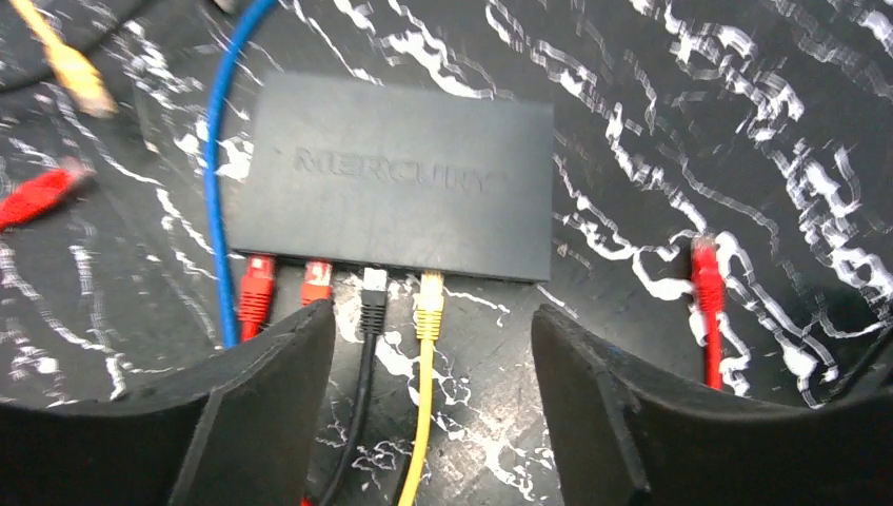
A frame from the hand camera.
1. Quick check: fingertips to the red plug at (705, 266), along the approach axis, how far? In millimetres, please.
79mm in the pointing direction.
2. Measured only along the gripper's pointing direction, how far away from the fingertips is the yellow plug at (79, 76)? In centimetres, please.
Estimated 12.6cm.
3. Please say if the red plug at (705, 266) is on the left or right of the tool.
For the red plug at (705, 266), it's right.
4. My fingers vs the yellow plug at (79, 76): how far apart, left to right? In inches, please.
About 6.8in to the left.
